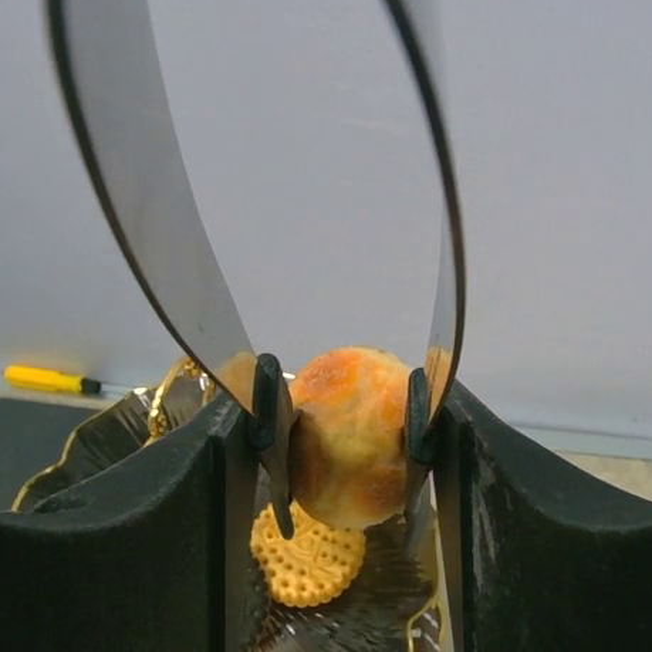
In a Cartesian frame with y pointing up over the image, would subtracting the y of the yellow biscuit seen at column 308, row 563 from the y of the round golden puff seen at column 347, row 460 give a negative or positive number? Positive.
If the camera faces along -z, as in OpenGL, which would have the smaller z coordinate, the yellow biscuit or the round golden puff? The yellow biscuit.
